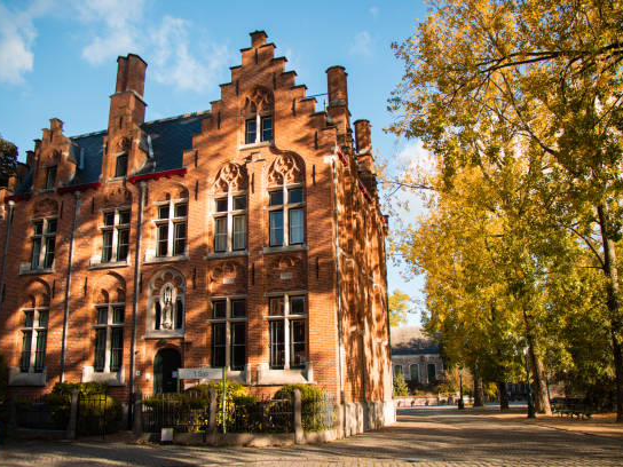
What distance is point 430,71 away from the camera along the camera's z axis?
54.0 feet

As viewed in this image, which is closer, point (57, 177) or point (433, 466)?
point (433, 466)

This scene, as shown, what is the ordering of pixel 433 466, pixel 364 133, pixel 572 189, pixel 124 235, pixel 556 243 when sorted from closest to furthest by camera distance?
pixel 433 466, pixel 572 189, pixel 556 243, pixel 124 235, pixel 364 133

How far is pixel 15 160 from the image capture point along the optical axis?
27.7 metres

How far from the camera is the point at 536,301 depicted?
2338 centimetres

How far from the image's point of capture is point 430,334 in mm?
41435

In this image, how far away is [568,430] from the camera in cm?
1828

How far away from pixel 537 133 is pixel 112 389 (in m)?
20.2

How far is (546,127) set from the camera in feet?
64.8

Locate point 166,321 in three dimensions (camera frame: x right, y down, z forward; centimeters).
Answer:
(-556, 336, 1931)

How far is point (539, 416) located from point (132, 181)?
23.8 metres

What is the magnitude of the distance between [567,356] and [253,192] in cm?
1920

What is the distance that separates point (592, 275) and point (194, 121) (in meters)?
20.1

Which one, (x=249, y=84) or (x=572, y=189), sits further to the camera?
(x=249, y=84)

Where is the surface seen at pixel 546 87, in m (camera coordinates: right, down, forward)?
(6.38, -3.96, 13.85)

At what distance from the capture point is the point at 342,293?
1785 centimetres

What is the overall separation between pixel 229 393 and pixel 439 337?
31.4 m

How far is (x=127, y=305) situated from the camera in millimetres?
20087

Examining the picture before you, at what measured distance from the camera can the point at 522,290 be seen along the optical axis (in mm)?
20740

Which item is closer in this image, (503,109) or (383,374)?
(503,109)

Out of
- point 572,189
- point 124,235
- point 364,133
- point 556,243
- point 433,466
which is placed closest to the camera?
point 433,466

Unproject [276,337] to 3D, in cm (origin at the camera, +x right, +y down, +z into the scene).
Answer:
(-123, 363, 1770)

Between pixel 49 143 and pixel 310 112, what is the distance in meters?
13.1
